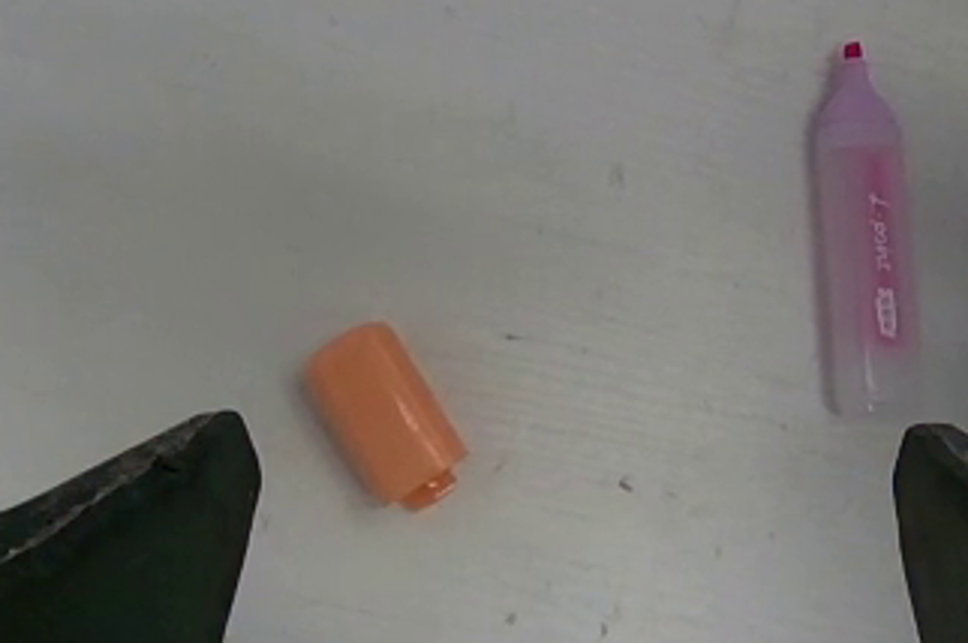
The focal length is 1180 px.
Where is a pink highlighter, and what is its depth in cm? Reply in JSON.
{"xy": [864, 241], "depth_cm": 31.1}
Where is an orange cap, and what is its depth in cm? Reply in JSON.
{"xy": [398, 437], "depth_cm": 27.5}
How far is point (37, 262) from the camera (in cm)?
28.0
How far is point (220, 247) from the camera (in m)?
0.289
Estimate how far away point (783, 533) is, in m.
0.306
